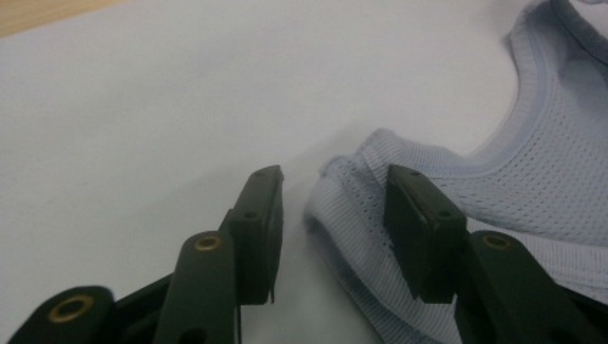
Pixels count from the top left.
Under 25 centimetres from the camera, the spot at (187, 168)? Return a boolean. True
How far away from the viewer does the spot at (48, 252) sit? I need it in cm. Around 10.5 centimetres.
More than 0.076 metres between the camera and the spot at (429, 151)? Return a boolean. True
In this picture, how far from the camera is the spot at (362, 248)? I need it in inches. Around 3.7 inches.
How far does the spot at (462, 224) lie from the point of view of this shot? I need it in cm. Around 7.0 centimetres.
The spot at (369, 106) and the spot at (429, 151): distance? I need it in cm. Around 3.9 centimetres.
